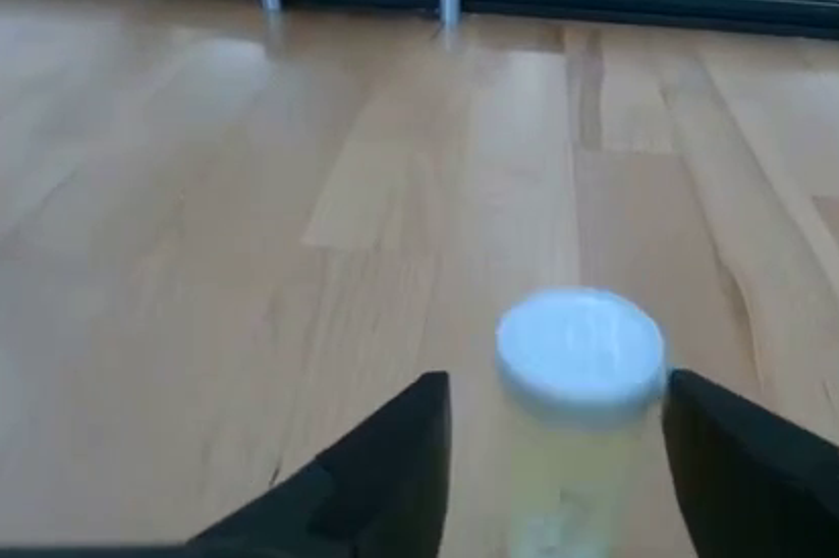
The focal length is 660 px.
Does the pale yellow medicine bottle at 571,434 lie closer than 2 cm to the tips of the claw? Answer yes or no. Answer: Yes
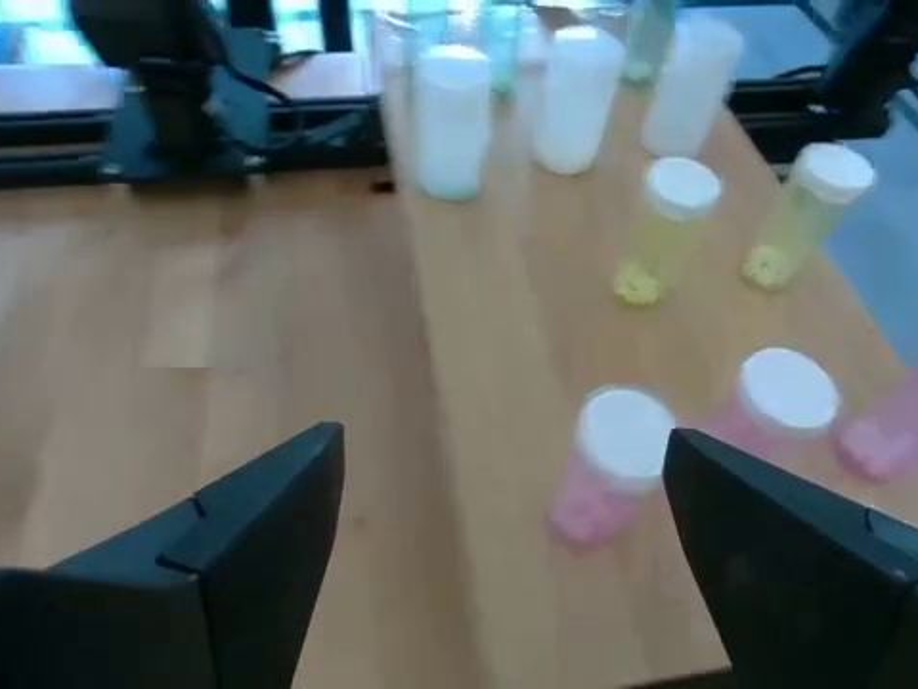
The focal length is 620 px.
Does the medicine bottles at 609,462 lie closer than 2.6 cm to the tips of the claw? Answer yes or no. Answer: No
